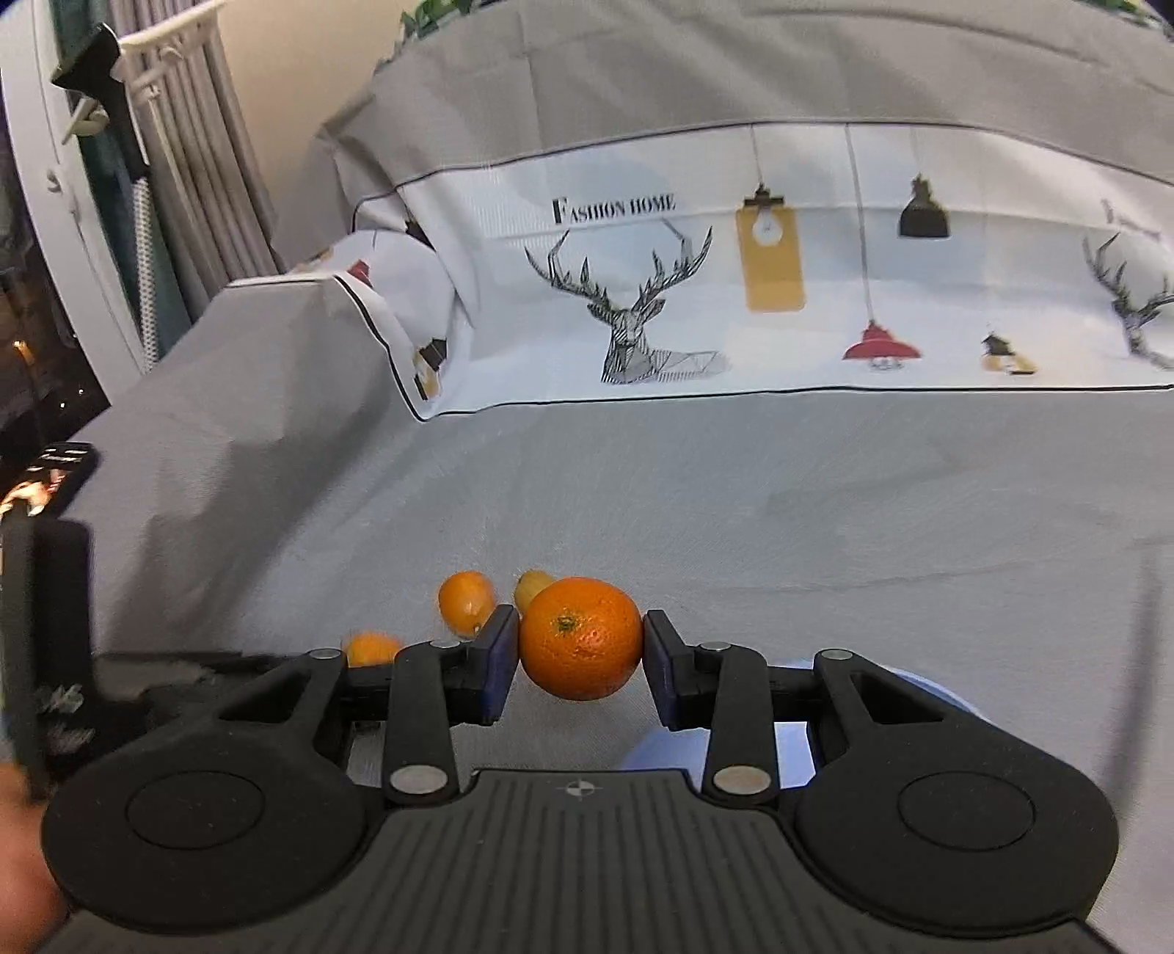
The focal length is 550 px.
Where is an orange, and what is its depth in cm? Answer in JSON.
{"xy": [580, 637], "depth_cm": 12.7}
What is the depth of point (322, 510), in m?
0.416
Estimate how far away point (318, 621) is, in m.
0.344
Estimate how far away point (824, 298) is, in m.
0.494
